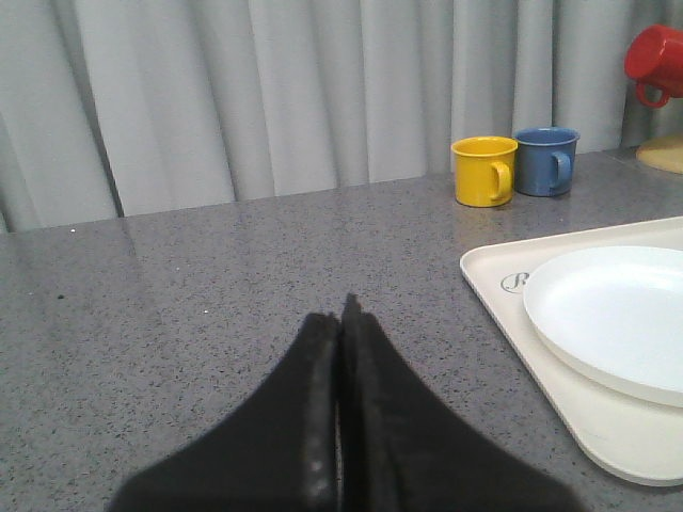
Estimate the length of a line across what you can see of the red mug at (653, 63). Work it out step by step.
True size ~ 10.5 cm
Opposite edges: (653, 25), (653, 107)
Size in the image = 107 - 25 = 82 px
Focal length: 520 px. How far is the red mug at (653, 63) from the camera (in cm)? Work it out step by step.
Distance from the camera = focal length * true size / size in the image = 520 * 10.5 / 82 = 66.6 cm
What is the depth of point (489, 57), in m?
0.708
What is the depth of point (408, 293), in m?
0.471
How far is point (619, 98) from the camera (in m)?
0.750
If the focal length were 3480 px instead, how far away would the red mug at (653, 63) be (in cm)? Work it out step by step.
Distance from the camera = focal length * true size / size in the image = 3480 * 10.5 / 82 = 445.6 cm
